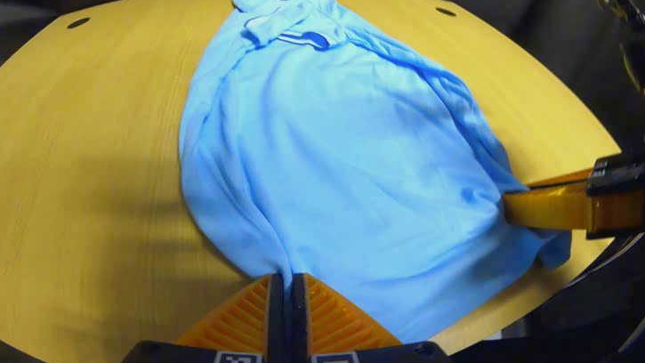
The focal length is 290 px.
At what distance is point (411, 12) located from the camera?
18.21 inches

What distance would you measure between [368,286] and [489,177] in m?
0.145

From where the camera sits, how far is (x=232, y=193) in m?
0.172

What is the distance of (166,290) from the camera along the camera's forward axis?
135 mm

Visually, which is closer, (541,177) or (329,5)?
(541,177)

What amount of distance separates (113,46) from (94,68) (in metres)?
0.065

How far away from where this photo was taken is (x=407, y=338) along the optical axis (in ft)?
0.440

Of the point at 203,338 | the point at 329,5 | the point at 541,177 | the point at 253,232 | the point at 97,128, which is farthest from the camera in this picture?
the point at 329,5

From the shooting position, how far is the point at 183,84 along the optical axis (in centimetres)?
23.9

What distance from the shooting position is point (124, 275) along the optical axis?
13.4cm

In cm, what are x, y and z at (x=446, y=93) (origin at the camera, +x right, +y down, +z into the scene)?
(12.8, -9.7, 26.3)

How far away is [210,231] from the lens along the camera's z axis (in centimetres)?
15.6

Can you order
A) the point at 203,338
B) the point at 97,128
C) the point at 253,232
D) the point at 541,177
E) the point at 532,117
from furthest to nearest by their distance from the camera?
the point at 532,117, the point at 541,177, the point at 97,128, the point at 253,232, the point at 203,338

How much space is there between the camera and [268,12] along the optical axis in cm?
35.0

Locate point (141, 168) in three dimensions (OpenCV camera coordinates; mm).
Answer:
(-130, -8, 179)

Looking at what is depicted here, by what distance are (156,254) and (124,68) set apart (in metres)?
0.254

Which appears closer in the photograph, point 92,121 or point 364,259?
point 364,259

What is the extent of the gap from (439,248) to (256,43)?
29.1 cm

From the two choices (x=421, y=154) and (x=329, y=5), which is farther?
(x=329, y=5)

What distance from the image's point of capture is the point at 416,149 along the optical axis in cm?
22.2

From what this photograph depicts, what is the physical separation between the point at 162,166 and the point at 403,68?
26.8 centimetres

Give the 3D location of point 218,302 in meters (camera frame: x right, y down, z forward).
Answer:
(-0.054, 0.075, 0.135)

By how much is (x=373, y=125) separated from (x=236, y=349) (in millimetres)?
206
